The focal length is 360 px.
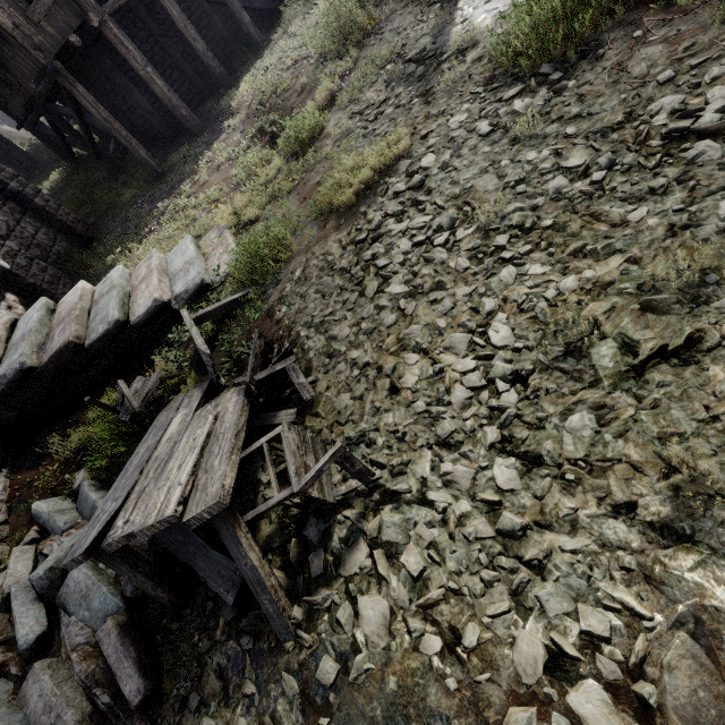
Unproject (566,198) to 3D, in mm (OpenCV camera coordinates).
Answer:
(1855, -1485, 3289)

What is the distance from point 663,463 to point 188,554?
3.81 m

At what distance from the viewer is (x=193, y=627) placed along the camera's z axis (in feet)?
10.8

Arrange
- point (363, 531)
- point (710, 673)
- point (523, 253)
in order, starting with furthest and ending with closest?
point (523, 253) → point (363, 531) → point (710, 673)

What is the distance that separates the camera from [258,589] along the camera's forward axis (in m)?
2.75

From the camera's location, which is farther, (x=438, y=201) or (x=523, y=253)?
(x=438, y=201)

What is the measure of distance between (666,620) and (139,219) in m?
15.4

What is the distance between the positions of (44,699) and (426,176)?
6559 millimetres

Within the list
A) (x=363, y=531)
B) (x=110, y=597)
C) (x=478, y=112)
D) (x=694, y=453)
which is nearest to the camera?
(x=694, y=453)

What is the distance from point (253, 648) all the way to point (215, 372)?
2.69m

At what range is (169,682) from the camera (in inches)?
115

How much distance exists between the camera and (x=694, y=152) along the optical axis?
2.85 meters

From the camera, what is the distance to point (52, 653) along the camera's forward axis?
3.51 metres

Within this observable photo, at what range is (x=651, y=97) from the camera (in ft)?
10.9

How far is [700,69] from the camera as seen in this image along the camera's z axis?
3.20 metres

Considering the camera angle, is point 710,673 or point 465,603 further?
point 465,603

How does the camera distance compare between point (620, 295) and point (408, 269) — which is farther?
point (408, 269)

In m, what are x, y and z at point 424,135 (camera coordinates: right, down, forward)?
(0.87, -3.18, 5.08)

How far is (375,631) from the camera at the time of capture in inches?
96.3

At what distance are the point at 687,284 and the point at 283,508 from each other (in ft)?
11.8

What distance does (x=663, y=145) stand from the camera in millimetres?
3031

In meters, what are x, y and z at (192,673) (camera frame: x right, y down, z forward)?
(-1.44, 2.63, 3.07)

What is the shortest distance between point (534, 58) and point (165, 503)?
619 centimetres
